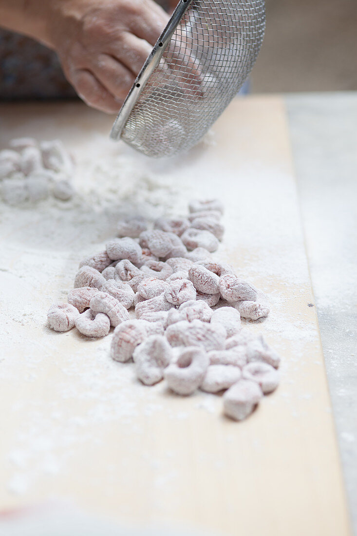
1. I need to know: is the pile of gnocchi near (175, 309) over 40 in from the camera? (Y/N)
N.
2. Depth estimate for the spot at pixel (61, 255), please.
55.2 cm.
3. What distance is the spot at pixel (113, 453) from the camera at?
40.5 cm.
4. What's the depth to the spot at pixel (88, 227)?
58.9 cm.
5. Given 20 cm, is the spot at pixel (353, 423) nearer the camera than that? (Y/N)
N.
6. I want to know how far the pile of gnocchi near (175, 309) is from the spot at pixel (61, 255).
11.4 cm.
